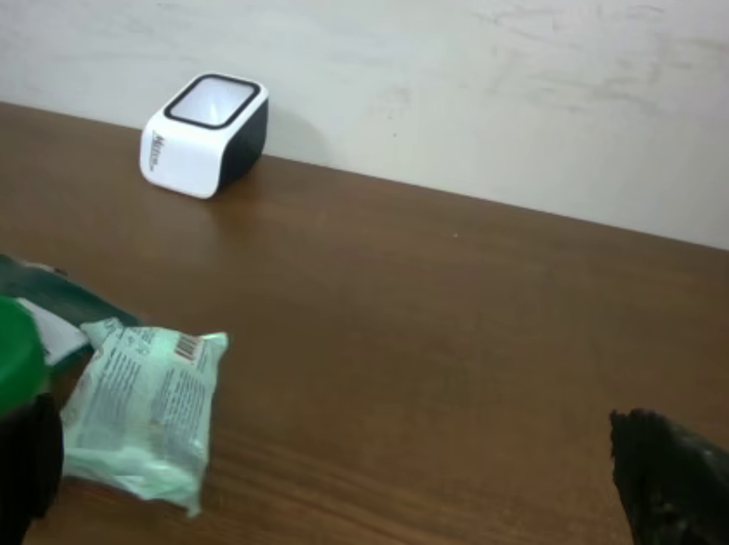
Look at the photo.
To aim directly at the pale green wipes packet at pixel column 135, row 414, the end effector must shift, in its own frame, down.
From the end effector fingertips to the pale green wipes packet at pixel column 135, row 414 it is 19.3 centimetres.
